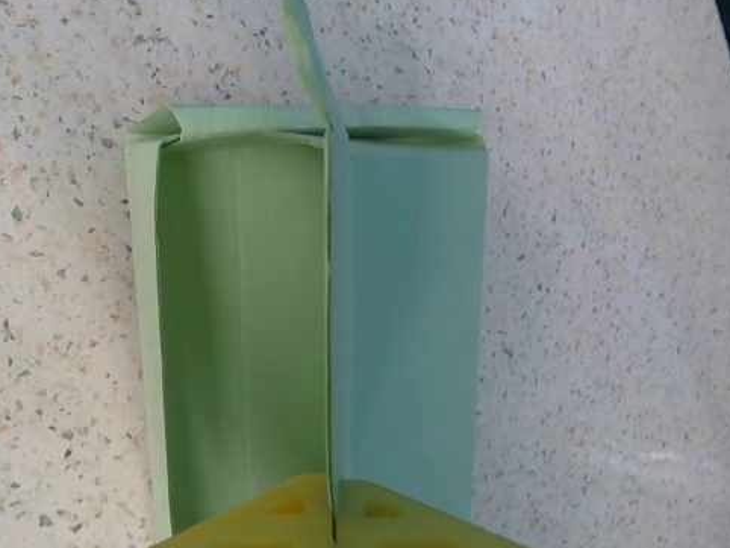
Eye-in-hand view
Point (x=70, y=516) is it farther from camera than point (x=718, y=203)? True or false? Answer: False.
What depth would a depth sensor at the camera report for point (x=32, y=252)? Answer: 171 millimeters.
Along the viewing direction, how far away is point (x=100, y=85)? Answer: 182 millimeters.
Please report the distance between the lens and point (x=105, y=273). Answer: 183 millimeters.
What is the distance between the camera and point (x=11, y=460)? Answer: 167 millimeters.
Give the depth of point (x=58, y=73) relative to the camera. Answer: 175 millimeters.
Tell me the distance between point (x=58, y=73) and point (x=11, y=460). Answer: 117 millimeters.
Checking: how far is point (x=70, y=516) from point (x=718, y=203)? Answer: 421 millimeters.
